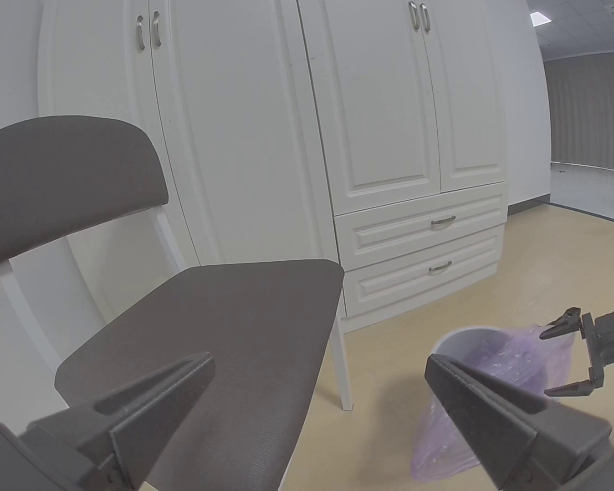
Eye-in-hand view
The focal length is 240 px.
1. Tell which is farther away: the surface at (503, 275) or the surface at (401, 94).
the surface at (503, 275)
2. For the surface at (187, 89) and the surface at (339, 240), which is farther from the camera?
the surface at (339, 240)
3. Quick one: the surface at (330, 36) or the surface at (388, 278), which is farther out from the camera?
the surface at (388, 278)
